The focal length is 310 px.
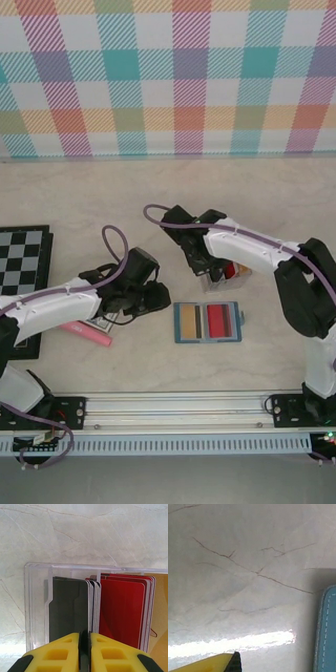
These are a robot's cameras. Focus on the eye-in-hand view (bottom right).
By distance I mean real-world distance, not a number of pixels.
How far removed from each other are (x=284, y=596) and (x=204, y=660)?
61mm

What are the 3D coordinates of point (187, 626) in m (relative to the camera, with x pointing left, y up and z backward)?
(0.025, -0.015, -0.127)

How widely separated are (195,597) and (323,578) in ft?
0.197

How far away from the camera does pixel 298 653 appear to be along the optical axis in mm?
151

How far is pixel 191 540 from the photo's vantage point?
0.117 meters

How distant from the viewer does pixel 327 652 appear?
0.145 metres

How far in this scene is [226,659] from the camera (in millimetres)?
86

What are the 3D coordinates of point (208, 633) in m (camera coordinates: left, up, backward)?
(0.017, -0.018, -0.131)

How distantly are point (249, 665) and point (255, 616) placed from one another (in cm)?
2.3

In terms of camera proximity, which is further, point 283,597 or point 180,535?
point 283,597

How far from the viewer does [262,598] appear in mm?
135

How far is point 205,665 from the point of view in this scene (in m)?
0.084

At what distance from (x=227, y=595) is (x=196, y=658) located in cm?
2.9

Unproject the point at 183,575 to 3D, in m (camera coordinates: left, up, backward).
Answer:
(0.025, 0.005, -0.120)

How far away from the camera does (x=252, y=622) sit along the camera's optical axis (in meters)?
0.137

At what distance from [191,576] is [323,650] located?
70mm

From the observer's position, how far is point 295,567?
5.39 inches

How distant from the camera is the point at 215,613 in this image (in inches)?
5.09

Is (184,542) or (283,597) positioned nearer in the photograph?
(184,542)
